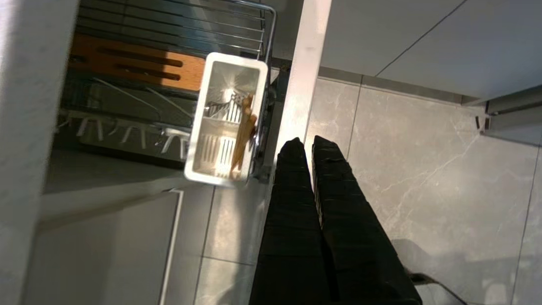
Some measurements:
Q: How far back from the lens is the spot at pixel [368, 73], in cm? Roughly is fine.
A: About 86 cm from the camera.
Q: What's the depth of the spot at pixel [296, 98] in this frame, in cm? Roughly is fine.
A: I'd say 19 cm.
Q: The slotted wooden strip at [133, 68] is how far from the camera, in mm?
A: Around 413 mm.
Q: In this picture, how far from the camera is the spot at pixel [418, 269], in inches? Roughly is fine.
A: Looks like 38 in.
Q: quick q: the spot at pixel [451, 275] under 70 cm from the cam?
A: No.
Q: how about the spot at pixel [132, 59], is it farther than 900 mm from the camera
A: No.
